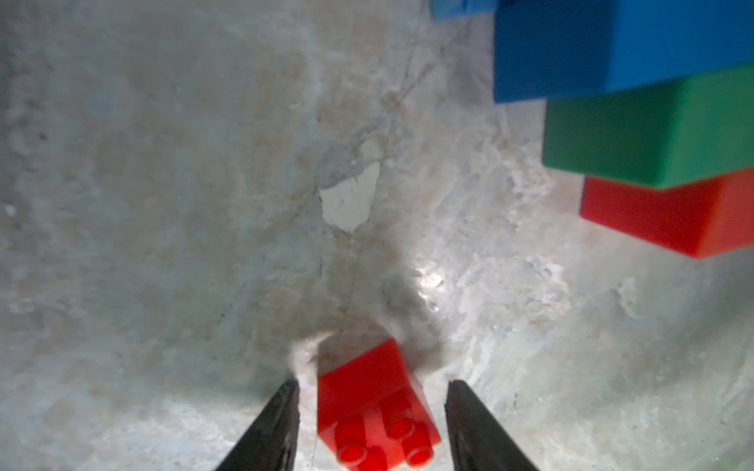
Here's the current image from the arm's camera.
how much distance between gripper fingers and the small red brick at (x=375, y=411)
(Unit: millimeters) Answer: 14 mm
